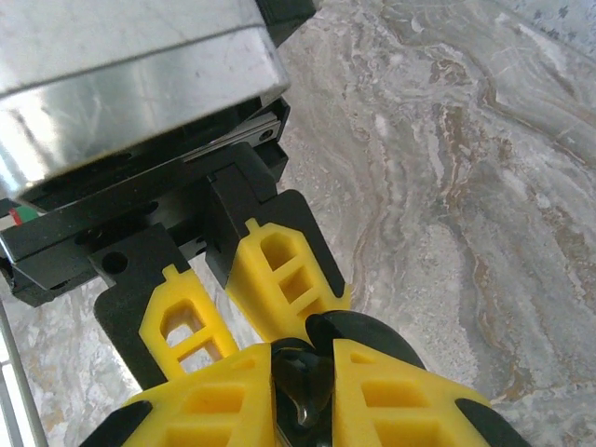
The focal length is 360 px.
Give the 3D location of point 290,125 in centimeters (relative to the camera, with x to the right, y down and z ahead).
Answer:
(-1.1, -11.9, 43.9)

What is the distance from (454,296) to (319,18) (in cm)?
42.2

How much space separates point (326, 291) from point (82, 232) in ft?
0.232

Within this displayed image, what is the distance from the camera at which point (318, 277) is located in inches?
4.55

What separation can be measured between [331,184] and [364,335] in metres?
0.313

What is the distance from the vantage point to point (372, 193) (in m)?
0.390

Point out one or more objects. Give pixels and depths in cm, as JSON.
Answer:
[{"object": "earbud", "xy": [300, 386], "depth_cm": 8.4}]

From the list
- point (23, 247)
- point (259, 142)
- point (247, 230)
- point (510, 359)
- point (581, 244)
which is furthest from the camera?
point (581, 244)

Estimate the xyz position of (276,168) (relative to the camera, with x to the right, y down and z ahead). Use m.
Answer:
(-0.009, -0.022, 0.146)

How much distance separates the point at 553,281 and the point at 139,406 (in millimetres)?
378

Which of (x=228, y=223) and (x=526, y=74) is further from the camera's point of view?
(x=526, y=74)

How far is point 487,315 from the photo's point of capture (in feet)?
1.070

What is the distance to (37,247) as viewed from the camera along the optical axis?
85mm

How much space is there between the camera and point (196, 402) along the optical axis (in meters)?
0.071

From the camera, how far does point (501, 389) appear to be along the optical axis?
0.984ft

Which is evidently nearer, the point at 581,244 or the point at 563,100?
the point at 581,244

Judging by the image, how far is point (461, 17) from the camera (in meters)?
0.493

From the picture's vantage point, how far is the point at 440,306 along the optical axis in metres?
0.333
